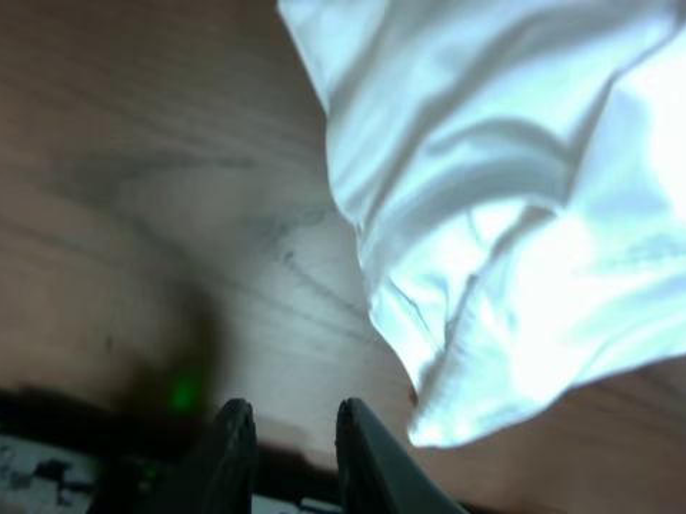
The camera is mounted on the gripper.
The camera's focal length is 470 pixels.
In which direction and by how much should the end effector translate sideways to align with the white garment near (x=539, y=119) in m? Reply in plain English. About 0.097 metres to the right.
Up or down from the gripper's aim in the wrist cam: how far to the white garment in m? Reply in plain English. A correction of 0.041 metres up.
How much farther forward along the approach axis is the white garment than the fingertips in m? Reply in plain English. 0.119 metres.
